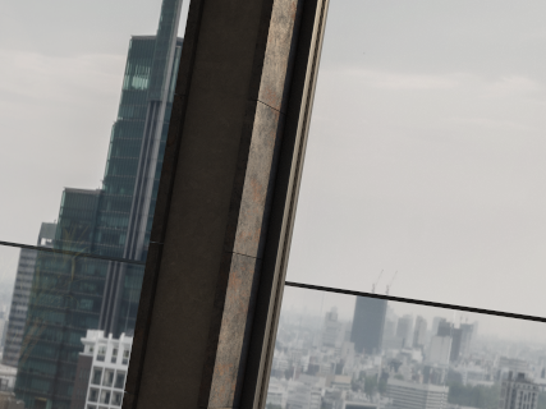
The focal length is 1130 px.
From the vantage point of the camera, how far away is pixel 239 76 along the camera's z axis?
14.8 feet

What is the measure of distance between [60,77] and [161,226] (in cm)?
111

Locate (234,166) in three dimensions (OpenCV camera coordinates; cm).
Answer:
(-15, -15, 447)

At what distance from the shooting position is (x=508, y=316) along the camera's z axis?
13.6ft

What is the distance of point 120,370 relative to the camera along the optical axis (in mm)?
4872

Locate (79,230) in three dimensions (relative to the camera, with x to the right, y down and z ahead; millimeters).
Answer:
(-846, 117, 5074)

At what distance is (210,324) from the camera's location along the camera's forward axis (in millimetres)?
4371

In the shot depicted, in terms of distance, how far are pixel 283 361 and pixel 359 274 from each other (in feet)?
1.55

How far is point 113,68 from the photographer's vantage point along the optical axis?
5127mm

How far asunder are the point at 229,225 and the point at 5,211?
1.36m

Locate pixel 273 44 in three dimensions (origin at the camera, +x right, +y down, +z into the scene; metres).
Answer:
(0.00, -0.63, 4.50)

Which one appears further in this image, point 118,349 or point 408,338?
point 118,349

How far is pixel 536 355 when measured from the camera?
4087 mm

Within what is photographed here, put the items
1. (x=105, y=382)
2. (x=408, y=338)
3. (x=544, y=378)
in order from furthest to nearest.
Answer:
(x=105, y=382) → (x=408, y=338) → (x=544, y=378)

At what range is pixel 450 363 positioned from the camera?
4228mm

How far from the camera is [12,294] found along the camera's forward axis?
5.18 meters

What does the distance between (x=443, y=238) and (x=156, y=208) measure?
115cm

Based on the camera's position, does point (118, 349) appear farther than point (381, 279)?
Yes

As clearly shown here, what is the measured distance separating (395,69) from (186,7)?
3.43 feet

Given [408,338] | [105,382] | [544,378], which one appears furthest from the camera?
[105,382]

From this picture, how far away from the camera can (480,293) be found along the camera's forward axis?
4220 millimetres

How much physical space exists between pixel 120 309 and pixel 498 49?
6.37 ft

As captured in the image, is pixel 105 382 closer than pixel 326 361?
No
